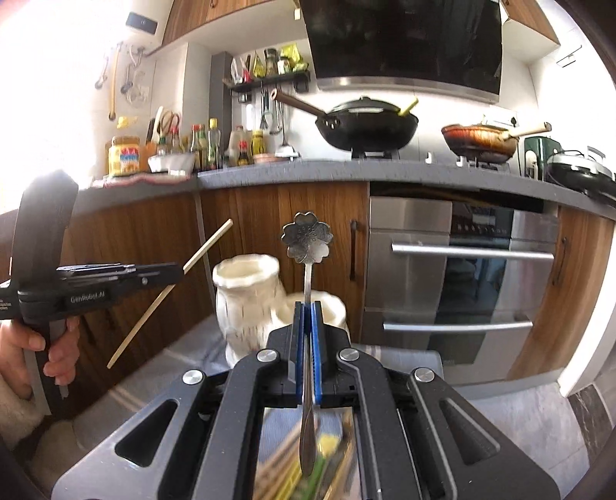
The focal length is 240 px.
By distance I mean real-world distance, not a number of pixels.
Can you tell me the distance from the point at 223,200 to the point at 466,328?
75.1 centimetres

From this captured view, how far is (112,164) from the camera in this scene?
660 mm

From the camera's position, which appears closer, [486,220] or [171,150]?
[486,220]

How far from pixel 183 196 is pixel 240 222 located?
182 millimetres

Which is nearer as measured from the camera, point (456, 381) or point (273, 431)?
point (273, 431)

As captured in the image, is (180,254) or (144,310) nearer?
(144,310)

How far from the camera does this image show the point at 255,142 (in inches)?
40.70

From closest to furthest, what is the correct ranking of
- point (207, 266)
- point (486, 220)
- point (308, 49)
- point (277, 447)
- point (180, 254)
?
point (277, 447)
point (486, 220)
point (180, 254)
point (207, 266)
point (308, 49)

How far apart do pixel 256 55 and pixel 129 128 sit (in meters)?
0.67

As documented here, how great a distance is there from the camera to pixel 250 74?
86.4cm

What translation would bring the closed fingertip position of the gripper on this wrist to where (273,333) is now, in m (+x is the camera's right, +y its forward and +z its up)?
(-0.015, -0.032, 0.002)

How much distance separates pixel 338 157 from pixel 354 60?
0.48m

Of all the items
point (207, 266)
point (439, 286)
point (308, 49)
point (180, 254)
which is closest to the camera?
point (439, 286)

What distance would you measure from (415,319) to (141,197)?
0.74 m

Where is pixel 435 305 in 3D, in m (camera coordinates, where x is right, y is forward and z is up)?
(0.344, 0.548, -0.140)

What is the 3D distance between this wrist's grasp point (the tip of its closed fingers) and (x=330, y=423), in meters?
0.19

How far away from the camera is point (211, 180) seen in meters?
0.58

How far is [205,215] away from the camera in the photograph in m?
0.65

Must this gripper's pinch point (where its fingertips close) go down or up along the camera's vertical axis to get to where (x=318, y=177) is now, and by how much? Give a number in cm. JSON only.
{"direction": "up", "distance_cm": 20.3}

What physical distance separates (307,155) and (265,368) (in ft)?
3.67

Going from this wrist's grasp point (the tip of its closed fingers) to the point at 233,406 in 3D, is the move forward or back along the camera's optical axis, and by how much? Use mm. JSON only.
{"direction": "back", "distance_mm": 76}

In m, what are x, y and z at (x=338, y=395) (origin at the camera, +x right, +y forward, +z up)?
(0.011, 0.065, -0.045)

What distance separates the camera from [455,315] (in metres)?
0.54

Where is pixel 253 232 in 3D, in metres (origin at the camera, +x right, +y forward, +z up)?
(-0.139, 0.626, 0.053)

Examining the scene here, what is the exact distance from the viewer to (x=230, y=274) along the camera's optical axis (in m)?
0.30

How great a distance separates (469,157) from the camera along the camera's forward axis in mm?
631

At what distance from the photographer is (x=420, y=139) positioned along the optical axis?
0.91 meters
